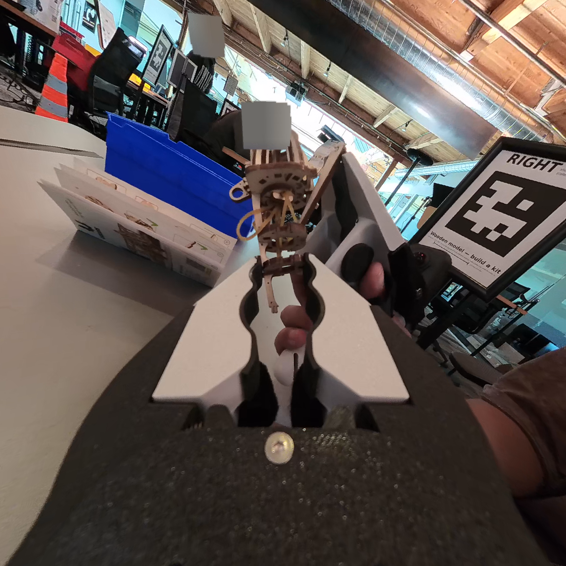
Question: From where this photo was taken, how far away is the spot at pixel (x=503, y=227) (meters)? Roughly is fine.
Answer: About 0.51 m.

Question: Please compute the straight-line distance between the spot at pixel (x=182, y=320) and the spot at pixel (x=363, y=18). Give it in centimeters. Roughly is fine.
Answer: 420 cm

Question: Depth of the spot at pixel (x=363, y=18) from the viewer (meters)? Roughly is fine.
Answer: Approximately 2.76 m.

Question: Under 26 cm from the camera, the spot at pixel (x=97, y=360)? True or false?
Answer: true

